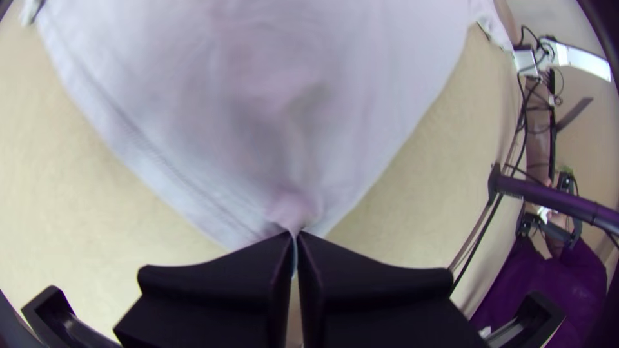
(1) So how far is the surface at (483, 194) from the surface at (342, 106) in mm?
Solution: 255 mm
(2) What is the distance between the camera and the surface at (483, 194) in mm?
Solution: 221 mm
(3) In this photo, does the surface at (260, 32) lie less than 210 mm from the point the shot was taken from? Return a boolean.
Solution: true
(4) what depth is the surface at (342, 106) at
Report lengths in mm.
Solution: 128 mm
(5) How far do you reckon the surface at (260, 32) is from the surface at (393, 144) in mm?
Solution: 114 mm
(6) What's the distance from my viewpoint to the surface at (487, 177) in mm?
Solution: 218 mm
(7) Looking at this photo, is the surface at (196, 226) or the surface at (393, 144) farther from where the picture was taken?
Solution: the surface at (393, 144)
